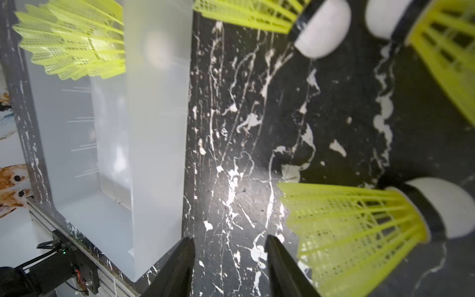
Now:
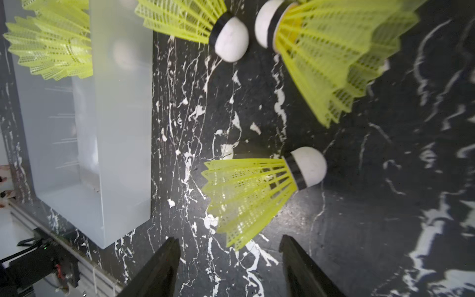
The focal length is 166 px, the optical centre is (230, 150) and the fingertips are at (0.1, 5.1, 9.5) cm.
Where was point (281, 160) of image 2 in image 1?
[395, 194]
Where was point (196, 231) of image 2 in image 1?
[240, 261]
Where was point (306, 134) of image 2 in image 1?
[426, 161]
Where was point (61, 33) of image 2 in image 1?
[82, 23]
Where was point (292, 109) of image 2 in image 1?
[405, 125]
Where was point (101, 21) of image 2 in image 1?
[135, 7]
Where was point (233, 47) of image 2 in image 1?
[329, 36]
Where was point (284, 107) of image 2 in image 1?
[390, 122]
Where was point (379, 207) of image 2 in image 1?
out of view
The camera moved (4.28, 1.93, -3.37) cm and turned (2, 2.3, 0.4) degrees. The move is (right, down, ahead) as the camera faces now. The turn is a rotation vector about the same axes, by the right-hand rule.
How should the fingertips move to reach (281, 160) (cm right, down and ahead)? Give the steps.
In image 1: (395, 194)
Lens distortion: small
Corrected for the turn = (395, 194) rotated by (-2, -2.3, -0.4) degrees = (384, 197)
Parallax in x = 384 - 281 = 103 px
Pixels from centre = 384 - 230 = 154 px
Depth = (focal length * move right - pixels from centre * move ahead) / parallax = (166 * 4.28 - 154 * (-3.37)) / 103 = (710.48 - (-518.98)) / 103 = 1229.46 / 103 = 11.9 cm
Right of the camera = (x - centre x) * depth / focal length = (281 - 230) * 11.9 / 166 = 3.7 cm
Down from the camera = (y - centre y) * depth / focal length = (160 - 150) * 11.9 / 166 = 0.7 cm
From the fingertips = (right, down, depth) - fingertips = (3.7, 0.7, 11.9) - (0.1, 5.1, 9.5) = (3.6, -4.4, 2.4) cm
Between the fingers? no
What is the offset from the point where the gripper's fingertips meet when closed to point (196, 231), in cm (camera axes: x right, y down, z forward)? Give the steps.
In image 1: (240, 261)
Lens distortion: small
Corrected for the turn = (240, 261) rotated by (-2, -2.3, -0.4) degrees = (234, 269)
Parallax in x = 234 - 196 = 38 px
Pixels from centre = 234 - 230 = 4 px
Depth = (focal length * move right - pixels from centre * move ahead) / parallax = (166 * 4.28 - 4 * (-3.37)) / 38 = (710.48 - (-13.48)) / 38 = 723.96 / 38 = 19.1 cm
Right of the camera: about -3.9 cm
Down from the camera: about 8.6 cm
From the fingertips = (right, down, depth) - fingertips = (-3.9, 8.6, 19.1) - (0.1, 5.1, 9.5) = (-4.0, 3.5, 9.6) cm
Between the fingers? no
